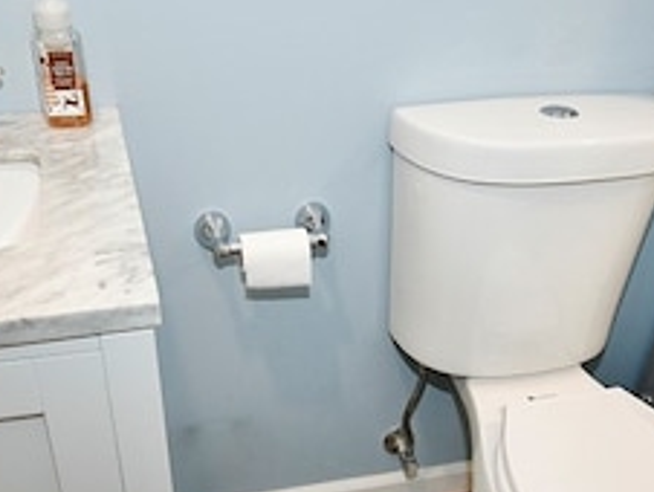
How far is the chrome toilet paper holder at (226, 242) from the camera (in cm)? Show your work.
Edge pixels: (195, 238), (331, 228)
Physical size ≈ 21.3 cm
Size in the image = √((331 − 195)² + (238 − 228)²) = 136 px
Focal length ≈ 820 px
Depth = focal length × physical size / size in the image = 820 × 21.3 / 136 = 128.4 cm
